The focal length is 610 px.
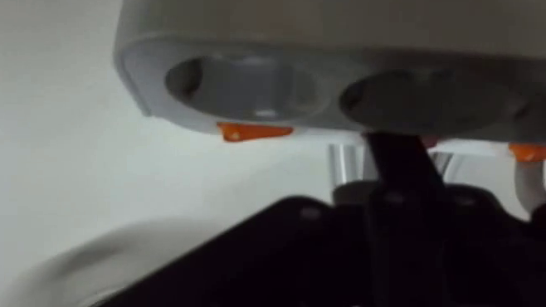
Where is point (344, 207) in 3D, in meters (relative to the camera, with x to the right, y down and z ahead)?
(0.016, 0.012, 0.134)

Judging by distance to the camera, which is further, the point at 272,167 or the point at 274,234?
the point at 272,167

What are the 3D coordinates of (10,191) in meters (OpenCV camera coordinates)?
(-0.101, 0.014, 0.240)

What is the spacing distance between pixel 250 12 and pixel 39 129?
5.11 inches

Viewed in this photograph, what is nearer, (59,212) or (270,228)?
(270,228)

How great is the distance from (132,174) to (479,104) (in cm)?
13.9

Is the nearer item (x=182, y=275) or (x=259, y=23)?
(x=182, y=275)

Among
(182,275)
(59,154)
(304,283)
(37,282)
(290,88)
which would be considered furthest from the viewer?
(37,282)

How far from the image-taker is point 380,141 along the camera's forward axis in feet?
0.524

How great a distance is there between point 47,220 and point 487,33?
0.189m

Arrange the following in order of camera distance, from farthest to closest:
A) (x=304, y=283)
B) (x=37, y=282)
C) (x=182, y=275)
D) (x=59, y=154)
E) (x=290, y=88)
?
(x=37, y=282) > (x=59, y=154) > (x=290, y=88) > (x=304, y=283) > (x=182, y=275)

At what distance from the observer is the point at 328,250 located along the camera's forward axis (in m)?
0.122

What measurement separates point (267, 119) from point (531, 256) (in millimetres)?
76

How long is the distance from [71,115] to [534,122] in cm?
15.7

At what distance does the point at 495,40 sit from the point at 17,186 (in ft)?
0.618

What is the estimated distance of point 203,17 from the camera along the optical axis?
128mm

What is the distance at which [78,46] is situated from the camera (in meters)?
0.210

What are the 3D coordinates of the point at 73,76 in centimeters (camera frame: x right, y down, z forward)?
(-7.0, -2.7, 21.5)

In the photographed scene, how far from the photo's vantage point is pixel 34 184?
0.238 metres

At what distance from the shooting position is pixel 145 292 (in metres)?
0.099

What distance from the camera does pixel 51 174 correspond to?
23.5 centimetres

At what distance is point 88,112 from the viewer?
0.728ft

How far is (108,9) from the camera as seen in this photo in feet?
0.664
